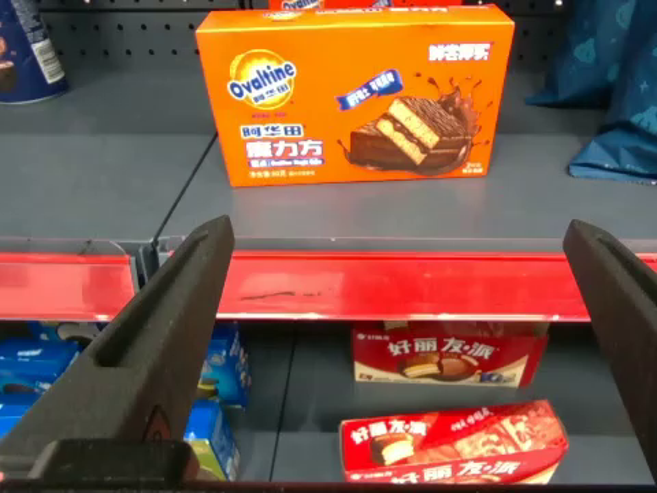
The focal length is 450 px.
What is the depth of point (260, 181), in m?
0.30
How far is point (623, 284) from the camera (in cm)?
9.9
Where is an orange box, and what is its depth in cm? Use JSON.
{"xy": [351, 93], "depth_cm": 26.8}
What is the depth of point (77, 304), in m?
0.27
